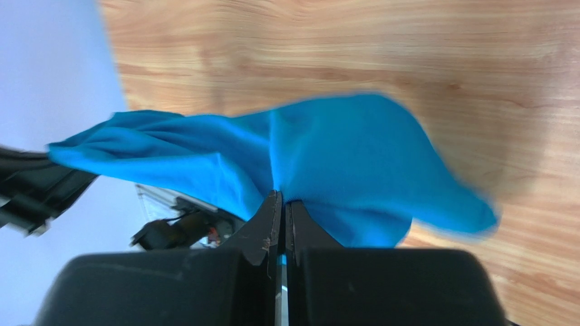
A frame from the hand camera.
- which farther the surface at column 498, row 40 or the surface at column 486, row 253: surface at column 486, row 253
- lens-to-surface at column 472, row 185 distance (cm): 30
- the surface at column 98, row 195 camera range (cm): 78
- sensor-to-surface at column 537, row 44 distance (cm): 23
